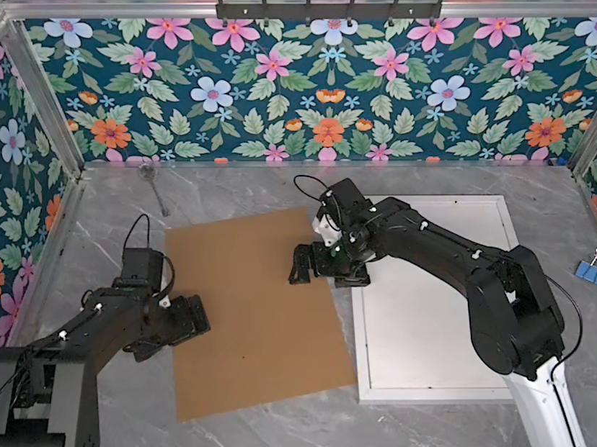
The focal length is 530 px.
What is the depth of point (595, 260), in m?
1.02
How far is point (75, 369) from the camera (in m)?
0.47
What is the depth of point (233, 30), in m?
1.00
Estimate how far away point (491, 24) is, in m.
0.99
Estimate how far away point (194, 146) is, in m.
1.22
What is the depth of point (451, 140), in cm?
121.4
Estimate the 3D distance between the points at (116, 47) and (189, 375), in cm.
63.7
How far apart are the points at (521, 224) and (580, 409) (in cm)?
37.9
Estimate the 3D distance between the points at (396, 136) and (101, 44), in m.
0.65
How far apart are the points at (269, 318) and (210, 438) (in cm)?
22.7
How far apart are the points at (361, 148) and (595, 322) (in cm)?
59.3
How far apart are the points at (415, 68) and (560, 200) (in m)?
0.44
